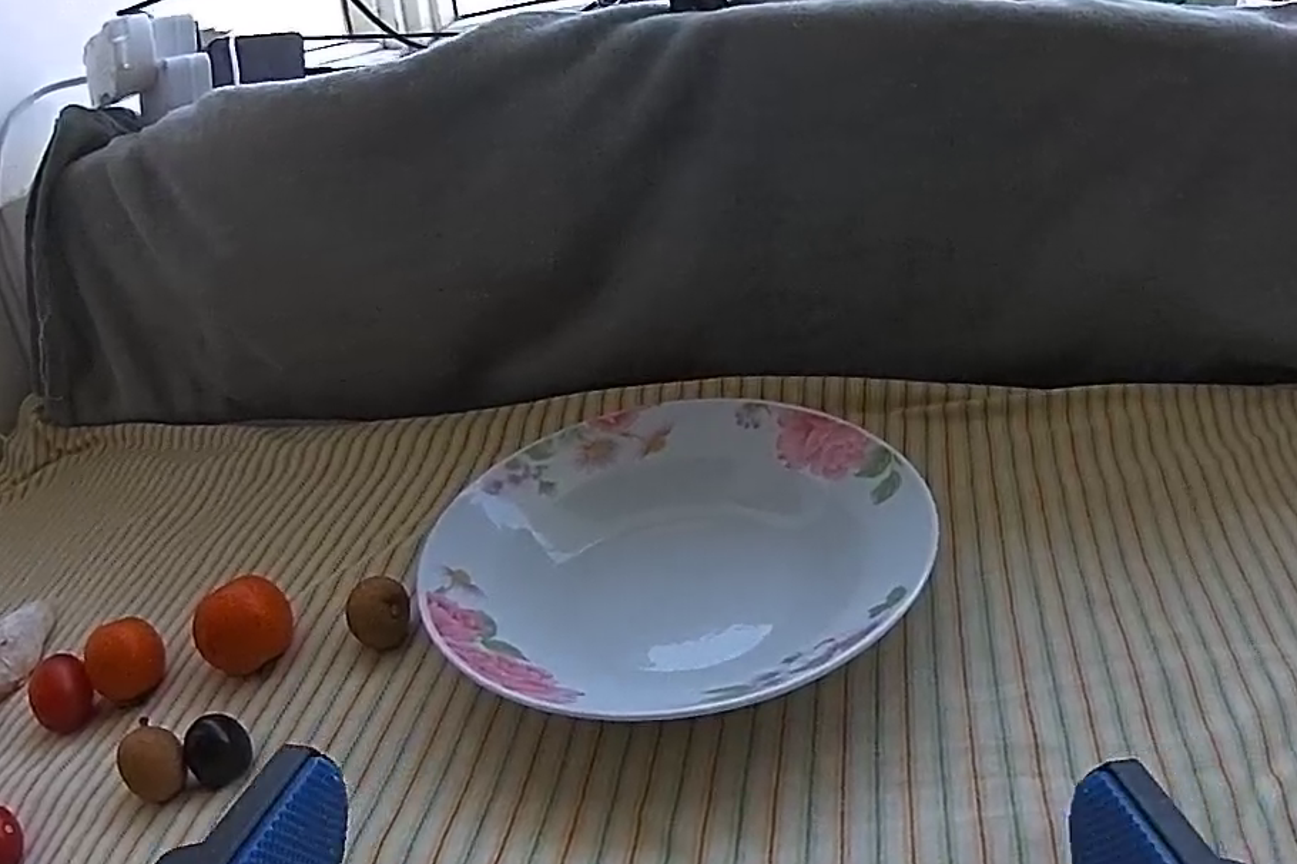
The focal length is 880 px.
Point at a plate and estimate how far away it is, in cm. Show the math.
Location: (469, 568)
Opposite edges: (418, 608), (937, 513)
Size in pixels = sqrt((937 - 418)^2 + (608 - 513)^2) = 528 px
Actual size ≈ 17.6 cm
Depth = focal length * actual size / size in pixels = 880 * 17.6 / 528 = 29.3 cm
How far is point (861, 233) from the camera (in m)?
0.378
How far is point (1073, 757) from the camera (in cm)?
22.9
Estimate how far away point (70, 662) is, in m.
0.287
